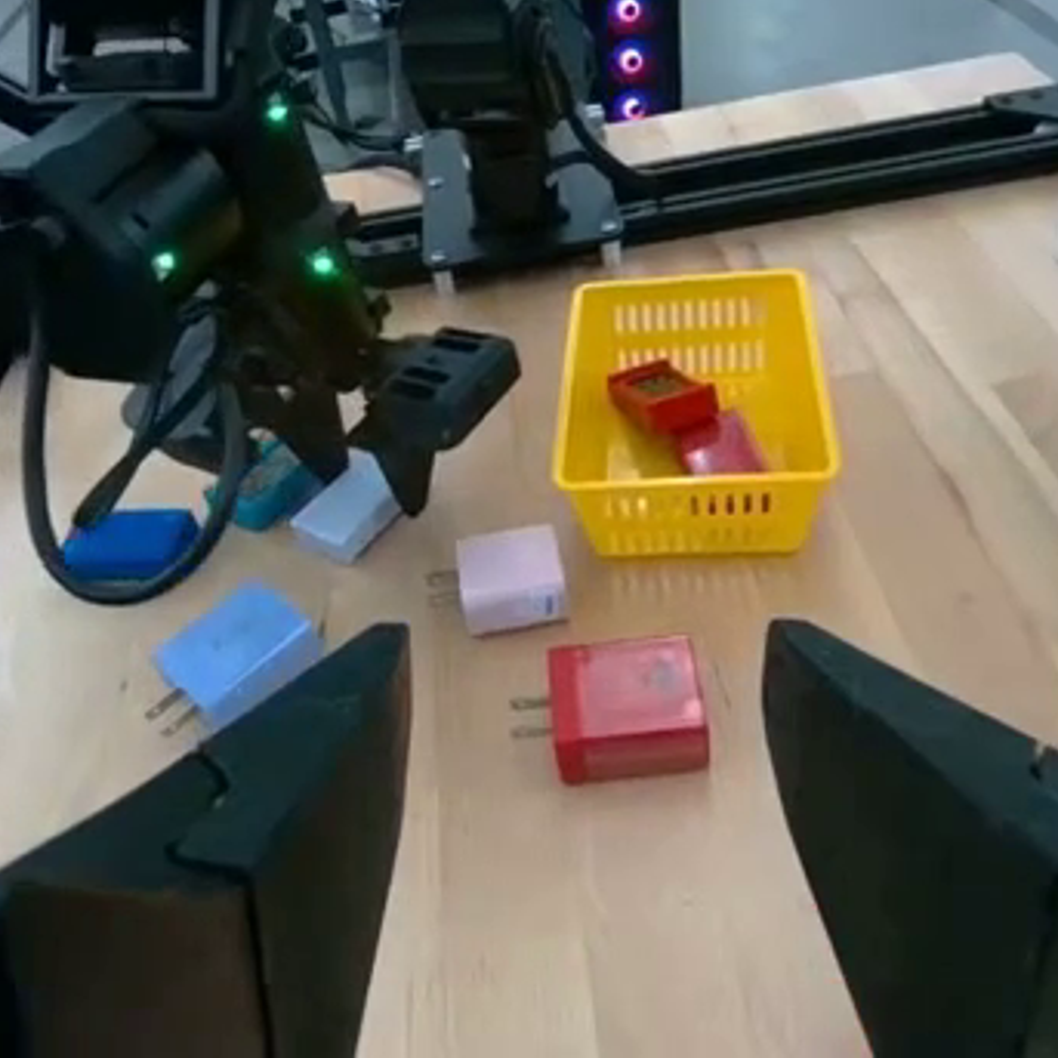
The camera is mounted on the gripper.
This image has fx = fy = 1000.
Judging by the image, how wide do you think the red block at (627, 717) is? Round it.
5cm
If you measured from the camera, would the light blue block at (245, 646) or the yellow tray be closer?
the light blue block
distance camera the red block at (627, 717)
Round it.
35cm
